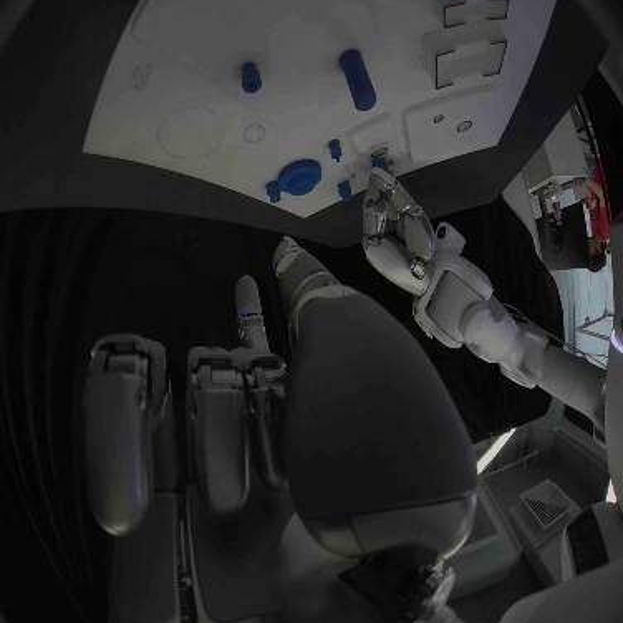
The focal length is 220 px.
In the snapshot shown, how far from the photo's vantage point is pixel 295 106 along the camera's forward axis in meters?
0.161

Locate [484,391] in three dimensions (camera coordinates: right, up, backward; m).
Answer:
(0.938, -0.332, -0.955)

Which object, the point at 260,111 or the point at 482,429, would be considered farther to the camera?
the point at 482,429

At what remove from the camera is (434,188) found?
0.433m

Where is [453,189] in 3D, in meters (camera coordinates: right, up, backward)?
(0.348, 0.242, -0.454)

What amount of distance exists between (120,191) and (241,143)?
0.497 feet

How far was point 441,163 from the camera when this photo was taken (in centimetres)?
32.7

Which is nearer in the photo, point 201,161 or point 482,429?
point 201,161

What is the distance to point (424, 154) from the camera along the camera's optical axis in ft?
0.949

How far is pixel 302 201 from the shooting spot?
0.388 m

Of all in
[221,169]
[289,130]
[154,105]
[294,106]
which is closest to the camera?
[154,105]

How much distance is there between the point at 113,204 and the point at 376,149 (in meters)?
0.344

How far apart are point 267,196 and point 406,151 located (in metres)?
0.218

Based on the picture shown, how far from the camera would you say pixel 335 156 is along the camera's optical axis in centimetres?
24.5

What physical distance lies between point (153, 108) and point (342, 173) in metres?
0.265

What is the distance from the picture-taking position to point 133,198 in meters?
0.208

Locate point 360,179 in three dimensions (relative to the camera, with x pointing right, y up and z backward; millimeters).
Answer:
(84, 179, -349)

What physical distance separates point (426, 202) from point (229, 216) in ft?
1.609

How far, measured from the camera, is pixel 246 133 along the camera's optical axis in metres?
0.191

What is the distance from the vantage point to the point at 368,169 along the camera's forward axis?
0.317m

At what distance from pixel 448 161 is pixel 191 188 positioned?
41.5 centimetres

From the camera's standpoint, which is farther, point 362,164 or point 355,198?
point 355,198

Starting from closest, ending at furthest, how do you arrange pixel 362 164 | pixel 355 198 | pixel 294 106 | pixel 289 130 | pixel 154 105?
pixel 154 105 → pixel 294 106 → pixel 289 130 → pixel 362 164 → pixel 355 198
